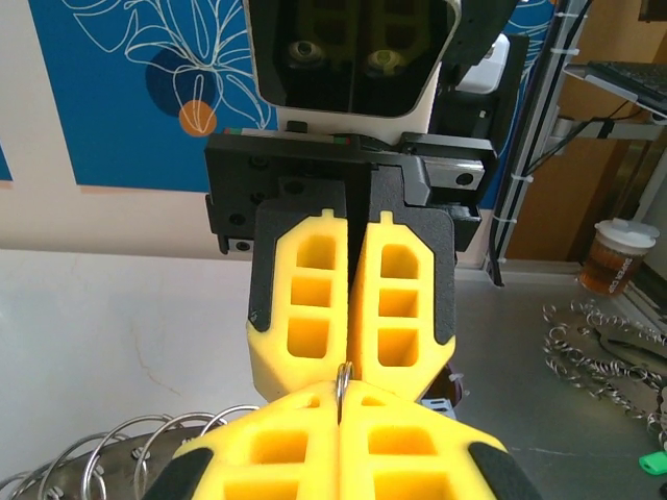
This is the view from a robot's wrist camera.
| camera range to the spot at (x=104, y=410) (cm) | 49.4 |
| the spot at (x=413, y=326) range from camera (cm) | 10.8 |
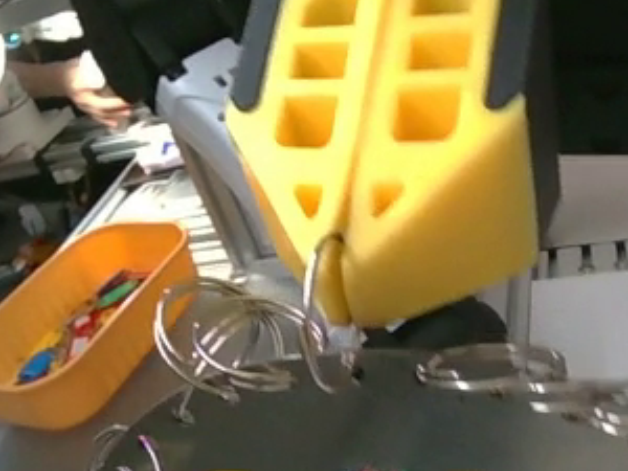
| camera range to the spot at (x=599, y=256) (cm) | 71.6 |
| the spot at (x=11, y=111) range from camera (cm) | 131.5 |
